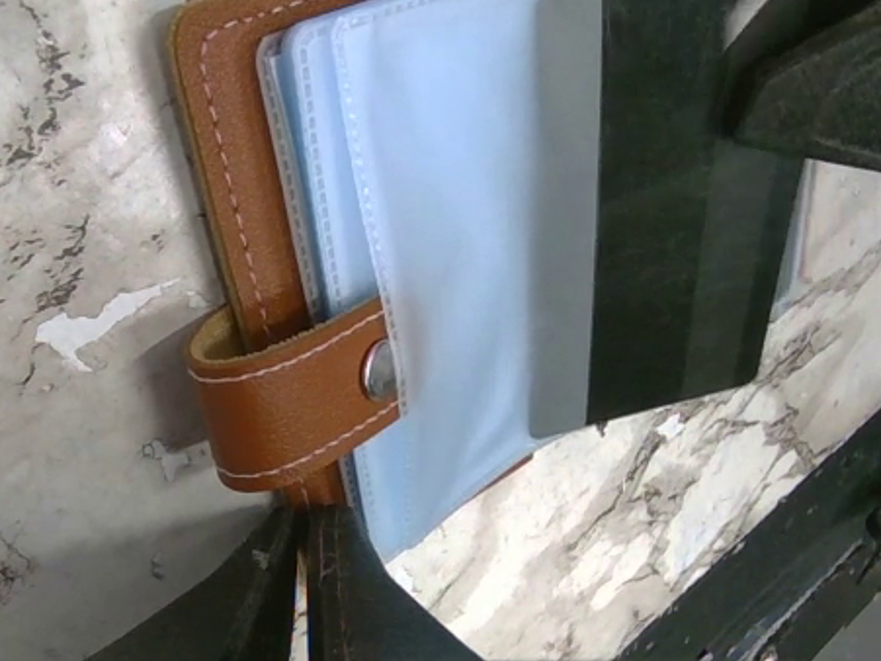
Which way is the grey credit card seen at column 667, row 210, left or right of the gripper jaws? Relative to the gripper, the grey credit card seen at column 667, row 210 is on the right.
Is the gripper going to be short of the grey credit card seen at column 667, row 210 even after moving 5.8 centimeters in the direction it points? Return a boolean. false
